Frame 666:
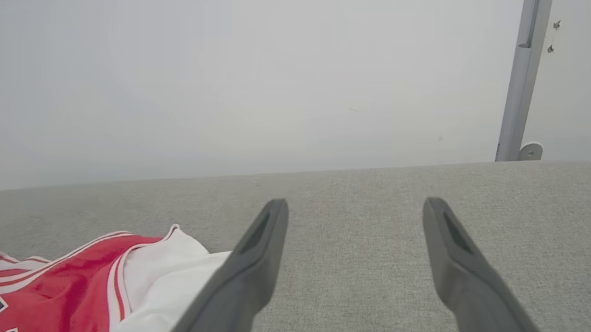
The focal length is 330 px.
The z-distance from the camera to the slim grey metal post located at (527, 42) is 500 mm.
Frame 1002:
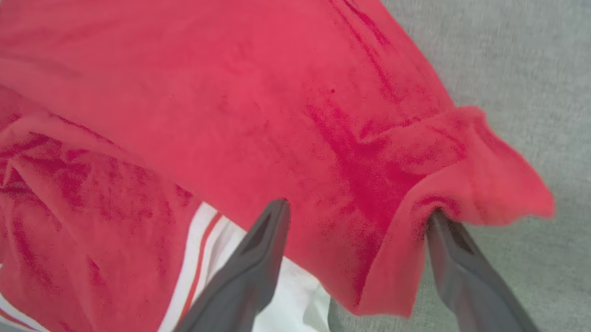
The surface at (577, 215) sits 140 mm from the camera.
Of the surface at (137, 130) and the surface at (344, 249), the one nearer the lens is the surface at (344, 249).
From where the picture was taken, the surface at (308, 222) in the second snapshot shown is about 167 mm away.
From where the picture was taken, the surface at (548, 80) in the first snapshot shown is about 525 mm away.
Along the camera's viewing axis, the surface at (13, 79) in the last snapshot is 217 mm out.
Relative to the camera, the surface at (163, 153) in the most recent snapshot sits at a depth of 190 mm.
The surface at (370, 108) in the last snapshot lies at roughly 168 mm from the camera.
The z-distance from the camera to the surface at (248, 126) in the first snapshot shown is 603 mm.
